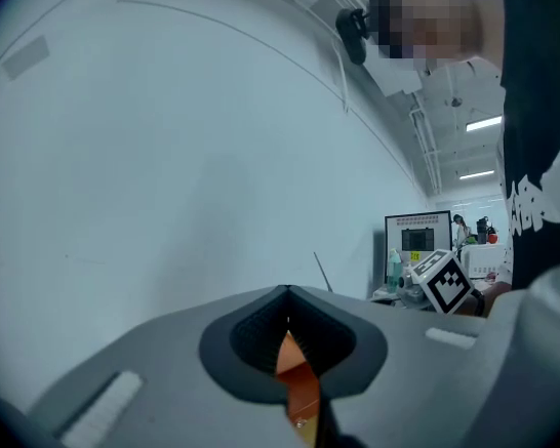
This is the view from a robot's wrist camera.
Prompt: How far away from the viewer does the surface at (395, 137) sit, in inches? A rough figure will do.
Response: 77 inches.

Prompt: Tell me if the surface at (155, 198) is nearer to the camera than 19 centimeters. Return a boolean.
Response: False

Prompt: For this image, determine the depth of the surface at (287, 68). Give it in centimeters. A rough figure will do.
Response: 63 centimeters.

